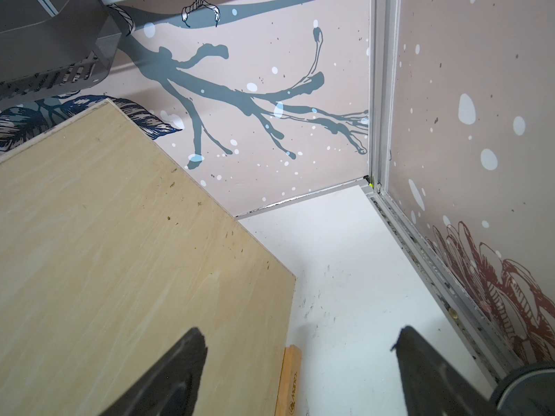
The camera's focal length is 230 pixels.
1. What's the spacing between the jaw tips and the plywood sheet at x=112, y=259? I need it in millimeters.
162 millimetres.
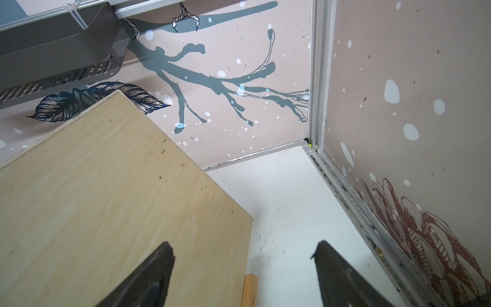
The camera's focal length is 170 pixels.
2. What's the spacing between the jaw tips and the plywood sheet at x=104, y=191? I need it in millimeters.
154 millimetres.
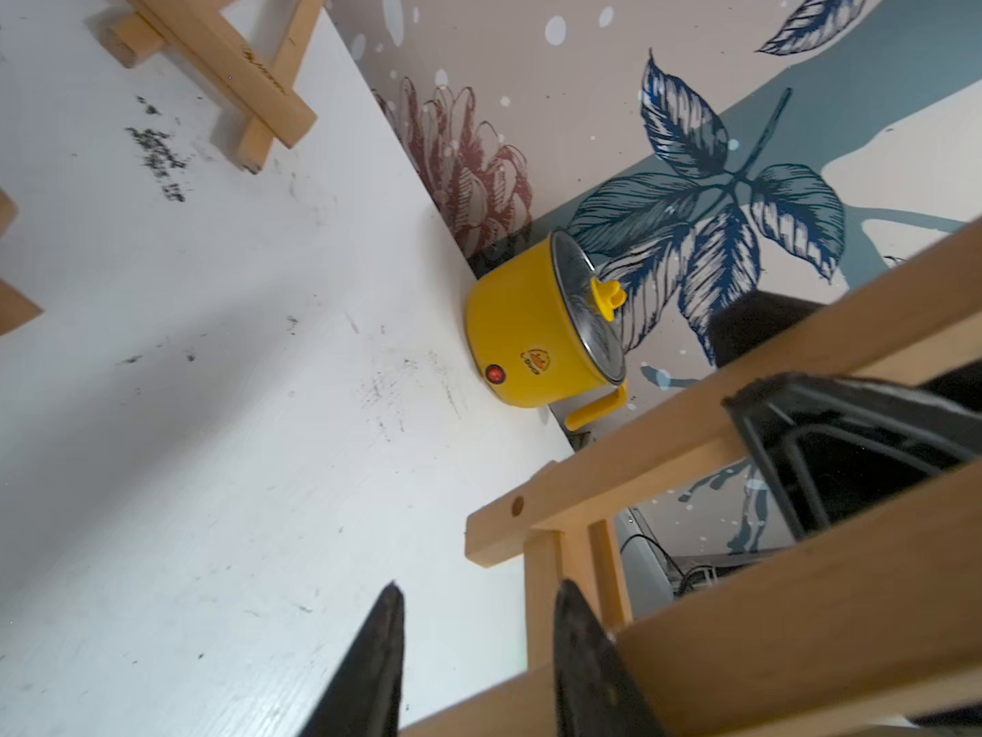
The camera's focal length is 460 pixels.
3. What's the spacing between the jaw tips and the small flat-lying wooden easel at x=178, y=4? I need it in millimeters.
364 millimetres.
